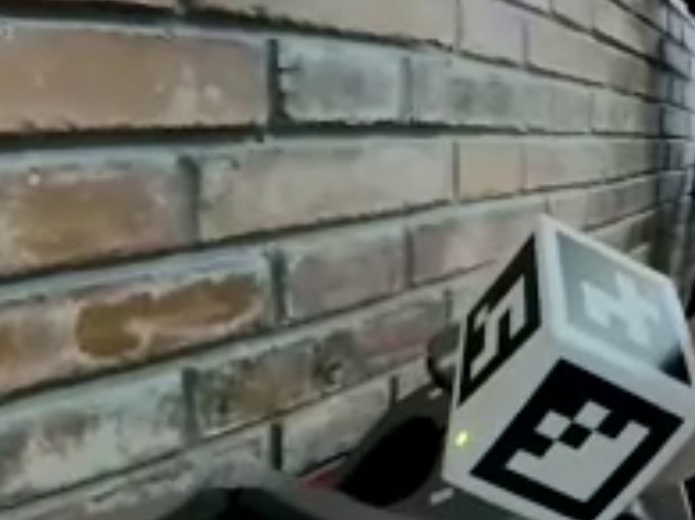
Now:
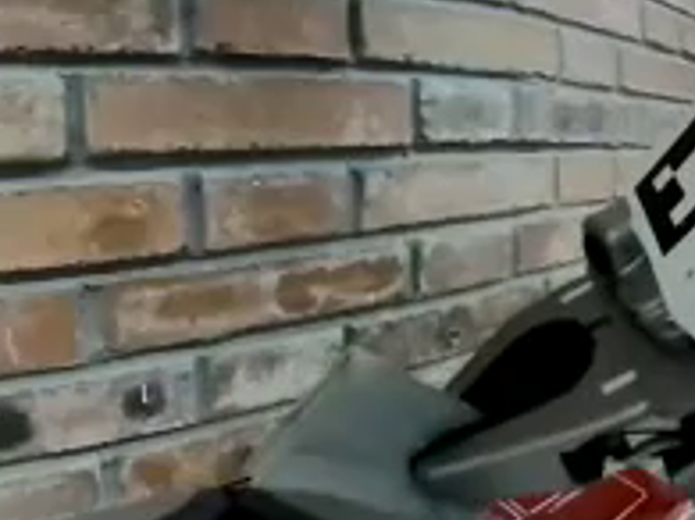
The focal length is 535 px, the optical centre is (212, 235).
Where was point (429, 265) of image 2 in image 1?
[296, 282]
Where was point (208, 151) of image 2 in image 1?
out of view
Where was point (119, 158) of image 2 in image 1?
out of view
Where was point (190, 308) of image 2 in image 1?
out of view
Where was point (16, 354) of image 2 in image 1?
out of view
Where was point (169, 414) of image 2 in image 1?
out of view
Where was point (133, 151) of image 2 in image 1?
out of view
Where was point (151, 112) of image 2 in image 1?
out of view
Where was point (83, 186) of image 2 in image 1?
out of view
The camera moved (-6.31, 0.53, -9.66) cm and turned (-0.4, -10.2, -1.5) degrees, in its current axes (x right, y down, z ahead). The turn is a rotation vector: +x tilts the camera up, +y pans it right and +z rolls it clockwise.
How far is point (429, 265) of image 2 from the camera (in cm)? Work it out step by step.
In image 1: (296, 282)
Lens distortion: too large to triangulate
Estimated depth ~ 40.8 cm
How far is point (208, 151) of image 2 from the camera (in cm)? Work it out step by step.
In image 1: out of view, so can't triangulate
Estimated depth ~ 32.2 cm
